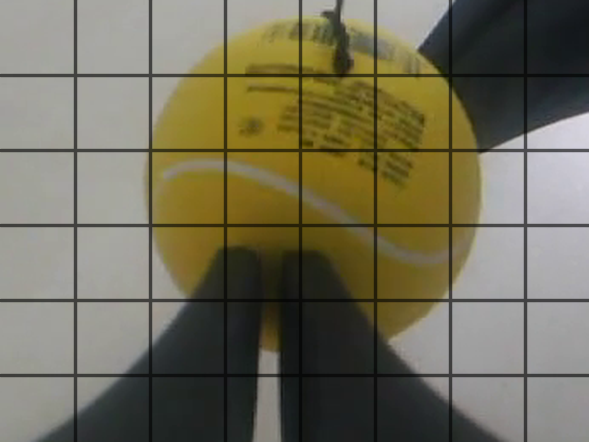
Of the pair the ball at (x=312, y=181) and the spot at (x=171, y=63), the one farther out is the spot at (x=171, y=63).
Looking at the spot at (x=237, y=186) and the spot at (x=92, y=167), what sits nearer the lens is the spot at (x=237, y=186).
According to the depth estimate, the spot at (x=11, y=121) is 15.9 in from the camera.
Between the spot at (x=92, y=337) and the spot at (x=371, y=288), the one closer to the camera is the spot at (x=371, y=288).
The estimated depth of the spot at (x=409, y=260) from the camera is 5.4 in.
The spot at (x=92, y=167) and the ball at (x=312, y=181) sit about 10.6 in from each other.
